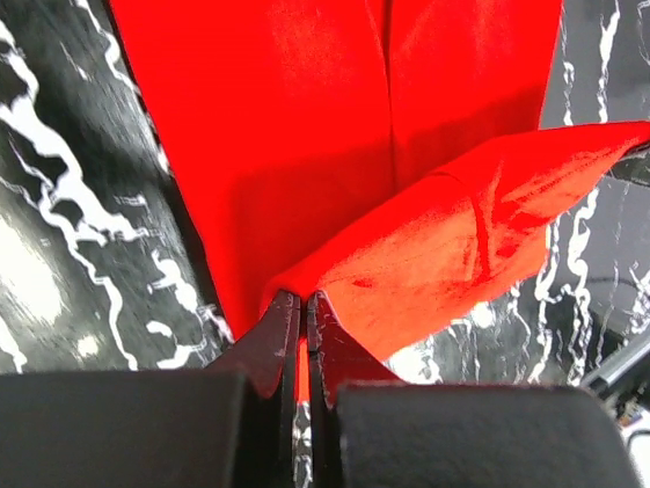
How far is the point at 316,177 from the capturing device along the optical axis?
0.208m

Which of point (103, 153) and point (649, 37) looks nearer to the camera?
point (103, 153)

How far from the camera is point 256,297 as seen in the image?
0.215 metres

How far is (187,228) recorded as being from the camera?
7.63 inches

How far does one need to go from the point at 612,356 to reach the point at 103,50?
569 millimetres

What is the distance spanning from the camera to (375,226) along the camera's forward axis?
6.90 inches

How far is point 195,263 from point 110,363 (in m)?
0.059

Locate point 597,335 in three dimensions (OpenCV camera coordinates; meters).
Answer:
(0.278, 0.094, 0.467)

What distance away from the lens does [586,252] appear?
0.386 metres

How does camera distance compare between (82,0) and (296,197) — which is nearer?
(82,0)

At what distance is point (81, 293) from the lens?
0.594 feet

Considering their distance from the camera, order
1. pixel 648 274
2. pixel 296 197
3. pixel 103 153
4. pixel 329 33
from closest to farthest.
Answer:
pixel 103 153, pixel 329 33, pixel 296 197, pixel 648 274

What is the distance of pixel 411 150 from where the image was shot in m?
0.228

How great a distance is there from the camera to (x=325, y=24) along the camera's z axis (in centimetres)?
18.3

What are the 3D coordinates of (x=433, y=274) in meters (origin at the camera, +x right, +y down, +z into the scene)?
(0.051, 0.014, 0.215)

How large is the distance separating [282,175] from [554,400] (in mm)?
175

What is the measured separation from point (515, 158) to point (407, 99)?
0.057m

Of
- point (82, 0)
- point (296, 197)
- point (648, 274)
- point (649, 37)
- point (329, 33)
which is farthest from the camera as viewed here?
point (648, 274)

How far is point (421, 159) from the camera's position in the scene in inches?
9.17

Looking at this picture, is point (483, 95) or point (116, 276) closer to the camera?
point (116, 276)

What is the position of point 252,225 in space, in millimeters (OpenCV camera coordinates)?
(-33, -8, 201)

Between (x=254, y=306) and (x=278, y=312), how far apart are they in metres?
0.102

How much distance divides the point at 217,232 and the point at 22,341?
0.089 meters
